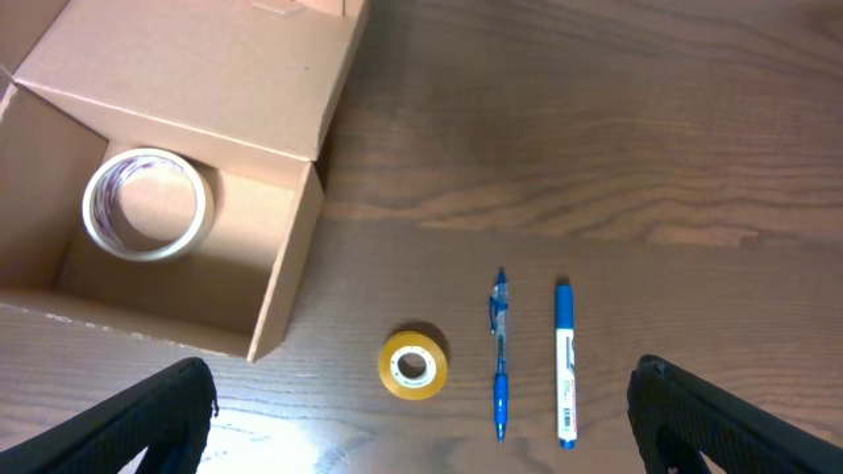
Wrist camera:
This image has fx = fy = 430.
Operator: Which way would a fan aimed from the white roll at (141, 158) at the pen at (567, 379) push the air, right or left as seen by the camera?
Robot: right
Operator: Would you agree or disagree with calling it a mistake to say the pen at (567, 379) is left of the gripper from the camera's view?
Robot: agree
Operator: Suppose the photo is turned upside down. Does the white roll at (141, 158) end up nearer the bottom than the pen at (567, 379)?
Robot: yes
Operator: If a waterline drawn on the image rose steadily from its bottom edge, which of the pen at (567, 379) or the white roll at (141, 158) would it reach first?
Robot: the pen
